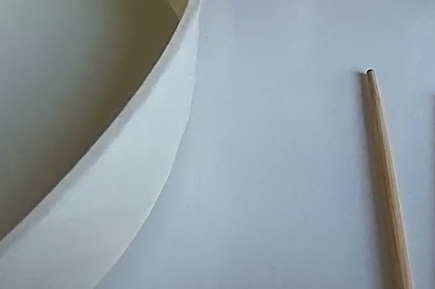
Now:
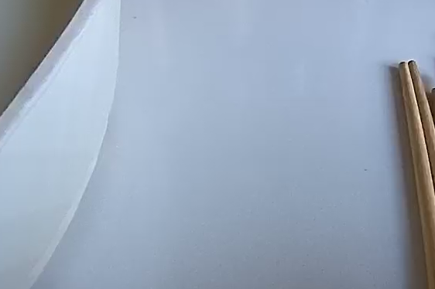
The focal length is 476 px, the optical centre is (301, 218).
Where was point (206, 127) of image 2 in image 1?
[268, 146]
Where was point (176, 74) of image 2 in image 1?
[244, 95]
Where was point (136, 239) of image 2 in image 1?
[201, 240]
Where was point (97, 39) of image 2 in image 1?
[179, 69]
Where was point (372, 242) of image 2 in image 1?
[409, 258]
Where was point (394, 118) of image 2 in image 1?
out of view
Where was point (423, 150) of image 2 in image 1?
out of view
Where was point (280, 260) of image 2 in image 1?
[326, 269]
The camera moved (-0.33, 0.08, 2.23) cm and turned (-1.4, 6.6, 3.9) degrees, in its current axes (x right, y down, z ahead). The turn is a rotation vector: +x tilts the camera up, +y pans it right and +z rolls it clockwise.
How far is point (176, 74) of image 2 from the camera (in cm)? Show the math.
Match in image 1: (244, 95)
Lens distortion: too large to triangulate
Depth by eye ≈ 20.1 cm
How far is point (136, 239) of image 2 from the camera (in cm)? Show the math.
Match in image 1: (201, 240)
Lens distortion: too large to triangulate
Depth by eye ≈ 16.2 cm
